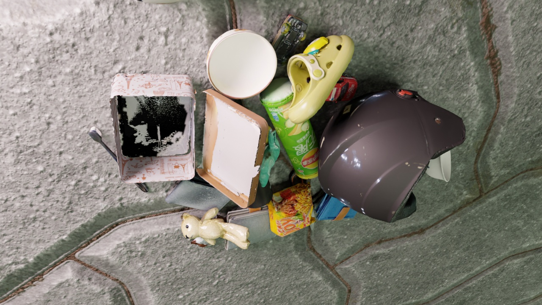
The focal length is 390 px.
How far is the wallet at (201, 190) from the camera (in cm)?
80.3
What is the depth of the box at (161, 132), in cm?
65.0
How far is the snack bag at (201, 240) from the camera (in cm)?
89.3
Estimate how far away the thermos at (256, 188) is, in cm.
73.4
